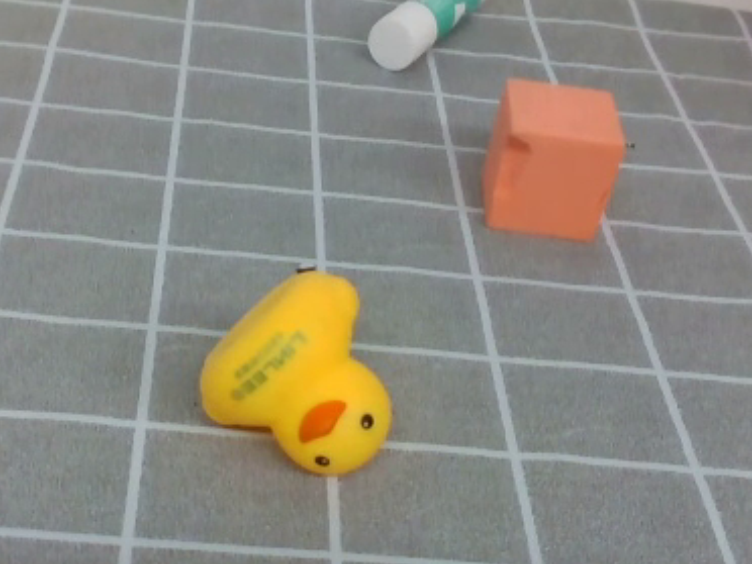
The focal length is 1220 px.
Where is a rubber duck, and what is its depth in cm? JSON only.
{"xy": [296, 385], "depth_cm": 29.8}
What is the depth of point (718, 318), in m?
0.390
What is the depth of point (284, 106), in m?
0.452
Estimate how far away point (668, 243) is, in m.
0.419
